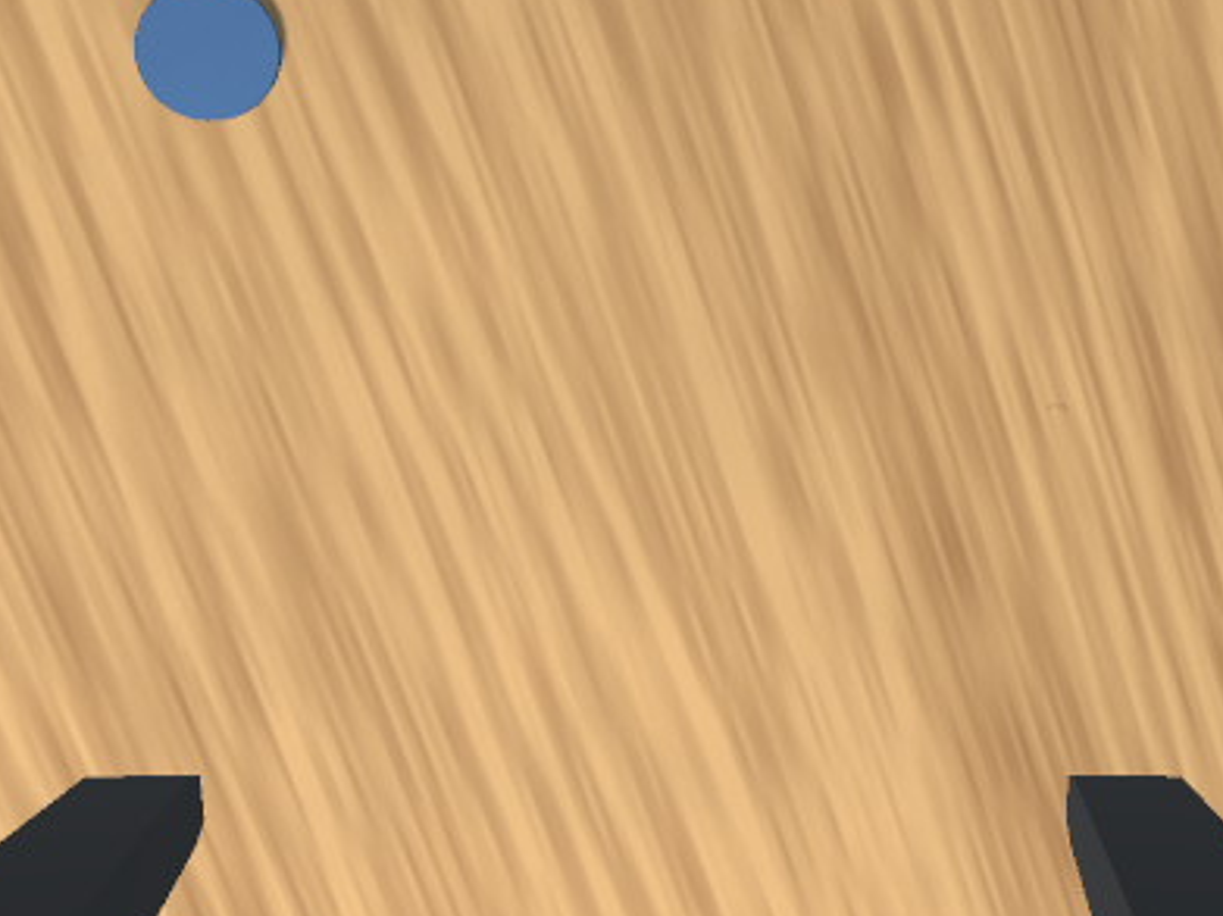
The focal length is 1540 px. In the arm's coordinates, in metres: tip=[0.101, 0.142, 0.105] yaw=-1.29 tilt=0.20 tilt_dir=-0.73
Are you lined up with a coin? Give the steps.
Coin: pixel (208, 51)
Spot straight below the gripper: (567, 442)
Error right in the picture: about -0.047 m
Error up in the picture: about 0.056 m
Picture right, in the arm's axes = (cos(yaw), sin(yaw)) = (cos(-1.29), sin(-1.29)) = (0.277, -0.961)
Picture up, in the arm's axes = (-sin(yaw), cos(yaw)) = (0.961, 0.277)
Move = error right * picture right + error up * picture up = -0.047 * (0.277, -0.961) + 0.056 * (0.961, 0.277) = (0.041, 0.061) m
New position = tip + move = (0.101, 0.142) + (0.041, 0.061) = (0.142, 0.203) m
Length of the move = sqrt(0.041^2 + 0.061^2) = 0.073 m
Lined up (within 0.02 m)? 0.073 >= 0.02, so no
